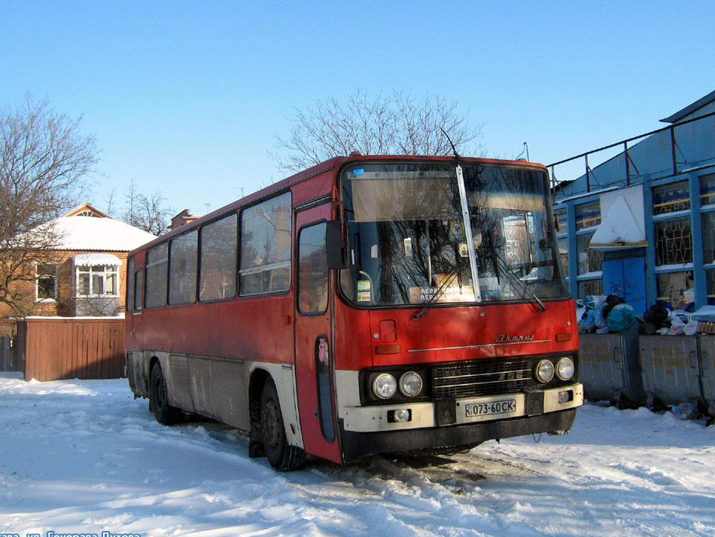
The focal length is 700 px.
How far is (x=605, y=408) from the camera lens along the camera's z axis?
1106 centimetres

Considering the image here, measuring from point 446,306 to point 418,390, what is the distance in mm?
789

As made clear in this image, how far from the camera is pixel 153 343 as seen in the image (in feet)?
41.4

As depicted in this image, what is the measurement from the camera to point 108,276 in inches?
1567

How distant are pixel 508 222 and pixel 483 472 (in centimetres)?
254

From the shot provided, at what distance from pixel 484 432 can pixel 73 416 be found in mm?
8987

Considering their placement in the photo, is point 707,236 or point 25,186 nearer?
point 707,236

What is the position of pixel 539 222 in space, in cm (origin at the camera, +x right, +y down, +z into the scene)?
(179, -45, 692)

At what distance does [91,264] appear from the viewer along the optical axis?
38876 mm

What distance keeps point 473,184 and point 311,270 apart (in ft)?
5.76

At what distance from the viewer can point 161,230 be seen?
66.4m

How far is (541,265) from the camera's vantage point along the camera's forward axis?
22.4 feet

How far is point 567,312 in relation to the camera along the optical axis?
680 cm

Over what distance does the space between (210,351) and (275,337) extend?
2358 mm

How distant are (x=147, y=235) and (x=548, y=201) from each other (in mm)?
38569

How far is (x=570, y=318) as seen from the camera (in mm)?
6800

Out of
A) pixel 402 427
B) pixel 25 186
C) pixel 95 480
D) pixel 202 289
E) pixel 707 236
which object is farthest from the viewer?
pixel 25 186

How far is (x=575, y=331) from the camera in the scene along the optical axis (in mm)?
6835

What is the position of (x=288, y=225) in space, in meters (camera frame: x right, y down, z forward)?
(-0.73, -0.45, 7.44)

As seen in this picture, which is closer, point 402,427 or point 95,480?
point 402,427

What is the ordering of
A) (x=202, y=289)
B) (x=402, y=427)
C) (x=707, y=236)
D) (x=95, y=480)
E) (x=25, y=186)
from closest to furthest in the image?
(x=402, y=427) → (x=95, y=480) → (x=202, y=289) → (x=707, y=236) → (x=25, y=186)

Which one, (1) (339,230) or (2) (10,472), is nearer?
(1) (339,230)

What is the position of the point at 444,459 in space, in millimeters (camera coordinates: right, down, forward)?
(979, 2144, 7903)
